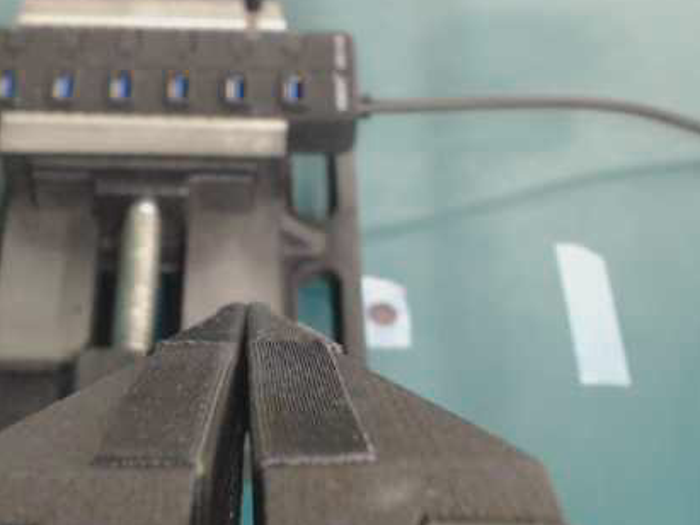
<question>What distance separates the surface at (406, 317) from the camera?
Options: 15.9 in | 10.1 in</question>
<answer>15.9 in</answer>
<question>Work out how far the surface at (675, 24) is from the camera's viewpoint.
Options: 88.8 in | 20.0 in | 9.5 in | 42.2 in</question>
<answer>20.0 in</answer>
<question>Check which of the surface at (353, 16) and the surface at (113, 331) is farther from the camera.
Options: the surface at (113, 331) | the surface at (353, 16)</question>
<answer>the surface at (353, 16)</answer>
